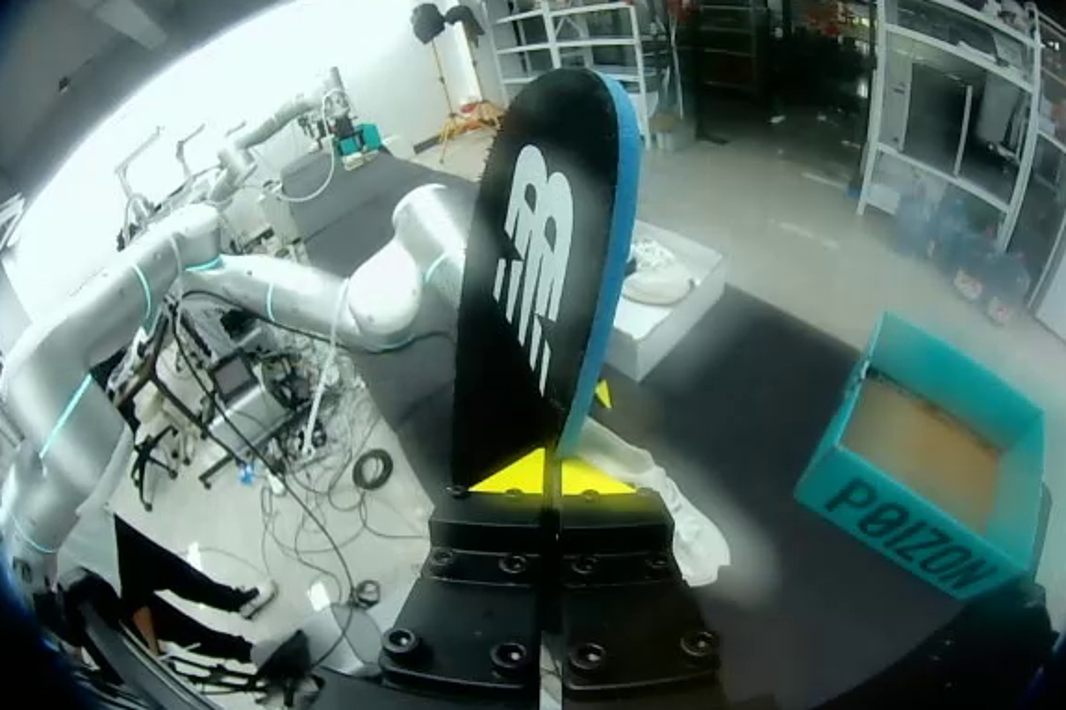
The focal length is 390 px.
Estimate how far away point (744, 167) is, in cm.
295.9
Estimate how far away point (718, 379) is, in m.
0.62
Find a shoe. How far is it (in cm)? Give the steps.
Position in the image: (659, 284)
Edges: (653, 305), (666, 247)
Size in pixels = √((666 − 653)² + (305 − 247)²) = 59 px
True size ≈ 12.0 cm
Distance = focal length × true size / size in pixels = 390 × 12.0 / 59 = 79.3 cm
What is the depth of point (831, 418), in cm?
51.0
